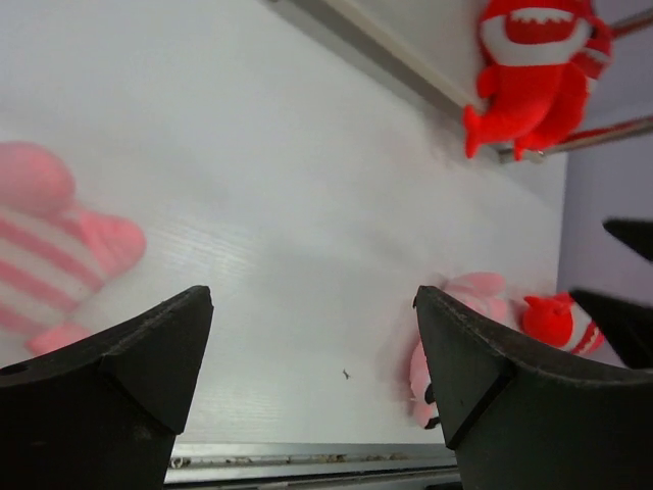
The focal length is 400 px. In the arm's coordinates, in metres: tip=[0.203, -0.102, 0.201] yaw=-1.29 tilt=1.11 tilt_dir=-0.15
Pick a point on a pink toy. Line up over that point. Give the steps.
Pink toy: at (62, 249)
Where the gripper would land: (154, 286)
Gap right in the image ≈ -0.065 m
Gap up in the image ≈ 0.023 m
Image right, in the arm's axes = (cos(yaw), sin(yaw)) = (cos(-1.29), sin(-1.29)) = (0.277, -0.961)
Image up, in the arm's axes = (-sin(yaw), cos(yaw)) = (0.961, 0.277)
Move = gap right × image right + gap up × image up = -0.065 × (0.277, -0.961) + 0.023 × (0.961, 0.277) = (0.004, 0.069) m
Goal = tip + move = (0.203, -0.102) + (0.004, 0.069) = (0.207, -0.033) m
Length of the move = √(0.004² + 0.069²) = 0.069 m
Already lined up (within 0.02 m)? 0.069 ≥ 0.02, so no
